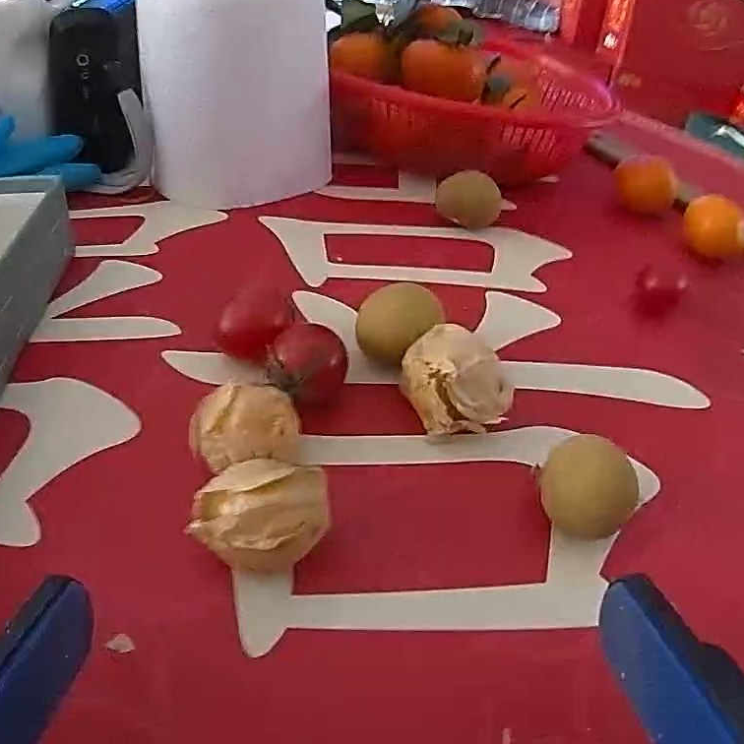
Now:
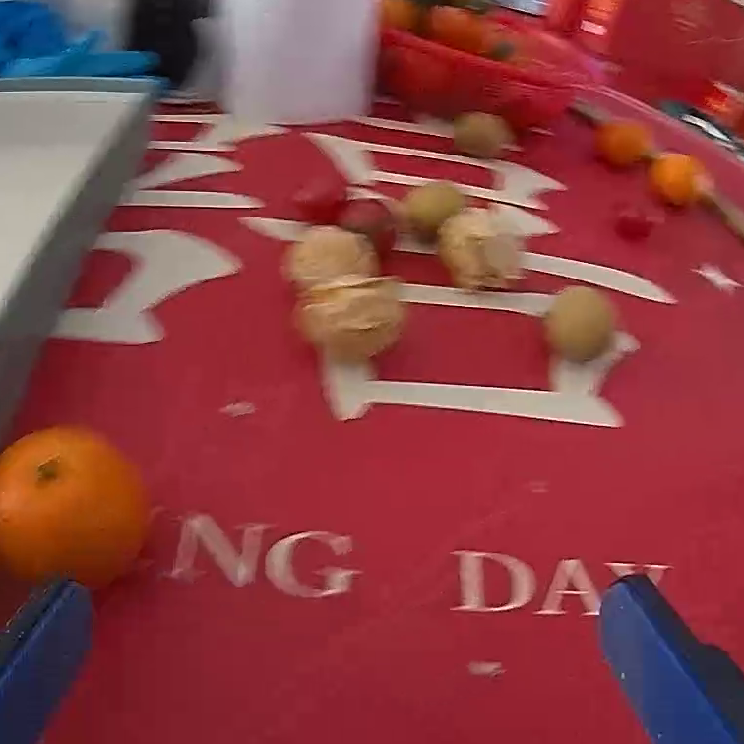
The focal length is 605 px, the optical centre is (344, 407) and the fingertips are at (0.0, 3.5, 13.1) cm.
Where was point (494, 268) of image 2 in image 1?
[465, 411]
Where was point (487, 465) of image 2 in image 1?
[440, 706]
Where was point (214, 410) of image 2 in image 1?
[93, 644]
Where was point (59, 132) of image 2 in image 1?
out of view
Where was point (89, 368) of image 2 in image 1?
out of view
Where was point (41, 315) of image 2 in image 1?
out of view
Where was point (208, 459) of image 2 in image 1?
[82, 710]
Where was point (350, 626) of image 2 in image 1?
out of view
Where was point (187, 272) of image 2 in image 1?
[82, 440]
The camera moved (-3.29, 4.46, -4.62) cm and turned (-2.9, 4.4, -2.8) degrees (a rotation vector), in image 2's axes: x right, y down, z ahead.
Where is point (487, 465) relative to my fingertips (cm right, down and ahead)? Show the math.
In image 1: (440, 706)
Lens distortion: too large to triangulate
Estimated depth ≈ 17.1 cm
Right of the camera = (x - centre x) · depth / focal length = (487 - 344) · 17.1 / 605 = 4.0 cm
Down from the camera = (y - centre y) · depth / focal length = (465 - 407) · 17.1 / 605 = 1.6 cm
Offset = (right, down, depth) - fingertips = (4.0, 1.6, 17.1) - (0.0, 3.5, 13.1) = (4.0, -1.9, 4.0) cm
Between the fingers? no
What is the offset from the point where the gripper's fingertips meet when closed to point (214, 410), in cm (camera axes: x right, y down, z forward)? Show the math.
In image 1: (93, 644)
Lens distortion: too large to triangulate
Estimated depth ≈ 16.8 cm
Right of the camera = (x - centre x) · depth / focal length = (214 - 344) · 16.8 / 605 = -3.6 cm
Down from the camera = (y - centre y) · depth / focal length = (410 - 407) · 16.8 / 605 = 0.1 cm
Offset = (right, down, depth) - fingertips = (-3.6, 0.1, 16.8) - (0.0, 3.5, 13.1) = (-3.6, -3.4, 3.7) cm
Between the fingers? no
